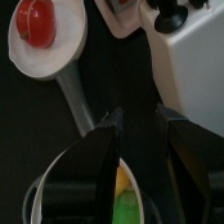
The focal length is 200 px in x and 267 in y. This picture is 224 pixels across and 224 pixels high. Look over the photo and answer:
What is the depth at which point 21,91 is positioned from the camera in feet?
1.037

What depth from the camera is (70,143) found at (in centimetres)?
28.4

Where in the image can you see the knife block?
[215,50]

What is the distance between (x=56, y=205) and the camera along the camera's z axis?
7.4 centimetres

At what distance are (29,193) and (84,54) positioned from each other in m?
0.158

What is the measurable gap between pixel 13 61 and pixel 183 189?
0.912 feet

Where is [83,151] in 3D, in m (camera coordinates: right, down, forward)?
(-0.013, 0.013, 0.091)

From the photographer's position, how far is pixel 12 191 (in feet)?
0.948

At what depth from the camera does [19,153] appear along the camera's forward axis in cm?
29.7

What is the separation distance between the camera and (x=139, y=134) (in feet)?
0.872

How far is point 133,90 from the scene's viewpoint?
0.913 ft

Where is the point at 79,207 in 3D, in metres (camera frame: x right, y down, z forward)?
(-0.011, 0.025, 0.073)

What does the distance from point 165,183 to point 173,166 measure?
13.7cm

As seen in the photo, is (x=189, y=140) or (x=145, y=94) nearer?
(x=189, y=140)

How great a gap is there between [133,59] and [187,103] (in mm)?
127

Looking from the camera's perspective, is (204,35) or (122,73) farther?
(122,73)

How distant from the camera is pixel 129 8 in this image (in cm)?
29.7

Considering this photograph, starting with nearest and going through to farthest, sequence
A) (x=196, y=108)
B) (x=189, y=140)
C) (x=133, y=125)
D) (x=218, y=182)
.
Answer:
(x=218, y=182), (x=189, y=140), (x=196, y=108), (x=133, y=125)
